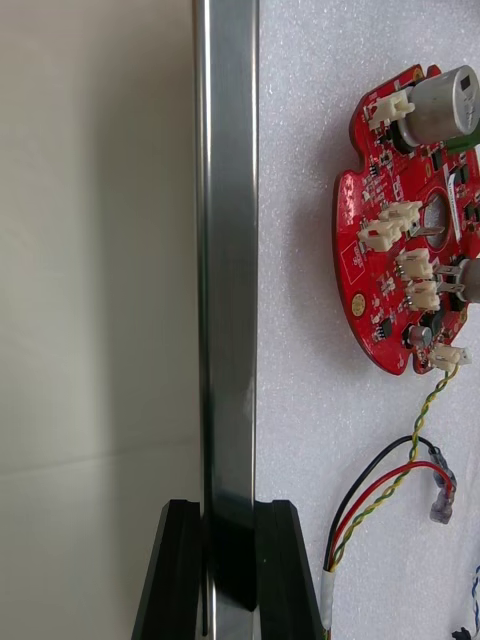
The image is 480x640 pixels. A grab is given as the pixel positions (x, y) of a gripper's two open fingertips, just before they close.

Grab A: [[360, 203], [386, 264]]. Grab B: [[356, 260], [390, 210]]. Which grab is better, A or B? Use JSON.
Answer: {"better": "A", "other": "finger_hits_object"}

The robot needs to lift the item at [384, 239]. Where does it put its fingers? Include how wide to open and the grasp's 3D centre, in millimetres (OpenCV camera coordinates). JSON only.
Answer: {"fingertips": [[354, 269], [421, 189]], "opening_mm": 56, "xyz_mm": [69, -40, 172]}

